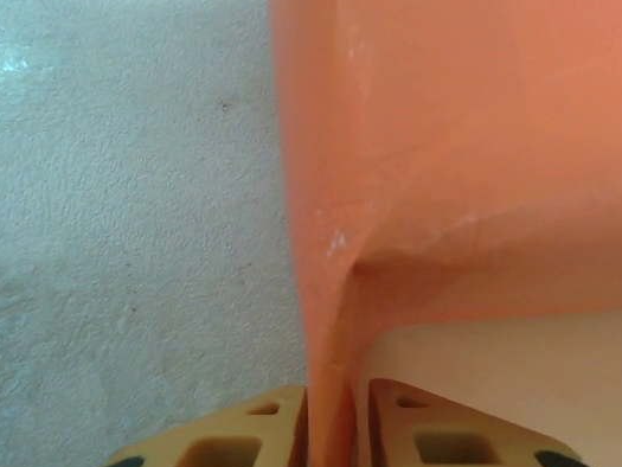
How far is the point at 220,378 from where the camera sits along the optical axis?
105 millimetres

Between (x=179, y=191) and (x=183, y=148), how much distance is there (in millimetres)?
12

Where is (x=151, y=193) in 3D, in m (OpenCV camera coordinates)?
(-0.040, -0.010, 0.118)

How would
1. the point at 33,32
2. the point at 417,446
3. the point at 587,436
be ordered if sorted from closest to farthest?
1. the point at 417,446
2. the point at 587,436
3. the point at 33,32

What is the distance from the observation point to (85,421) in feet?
0.33

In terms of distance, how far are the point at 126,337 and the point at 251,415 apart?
4.4cm

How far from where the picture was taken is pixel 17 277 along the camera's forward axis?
0.11 metres

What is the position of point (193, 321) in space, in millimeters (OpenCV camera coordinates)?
(-27, 21, 109)

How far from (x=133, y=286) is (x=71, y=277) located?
15 millimetres

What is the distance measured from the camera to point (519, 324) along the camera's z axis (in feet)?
0.37

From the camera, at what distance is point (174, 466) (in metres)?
0.06

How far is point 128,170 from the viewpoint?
0.12 metres

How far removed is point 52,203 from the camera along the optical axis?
0.381ft

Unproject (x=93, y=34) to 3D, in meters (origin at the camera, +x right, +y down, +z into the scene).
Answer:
(-0.061, -0.056, 0.132)

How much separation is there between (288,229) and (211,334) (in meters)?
0.03

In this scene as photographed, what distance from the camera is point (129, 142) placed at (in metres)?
0.12

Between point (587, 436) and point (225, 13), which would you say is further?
point (225, 13)

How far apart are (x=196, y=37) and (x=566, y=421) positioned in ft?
0.46

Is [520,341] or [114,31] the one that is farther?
[114,31]

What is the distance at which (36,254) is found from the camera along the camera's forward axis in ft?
0.37

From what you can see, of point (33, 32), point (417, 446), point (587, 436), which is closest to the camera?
point (417, 446)

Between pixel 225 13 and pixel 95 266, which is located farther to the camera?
pixel 225 13
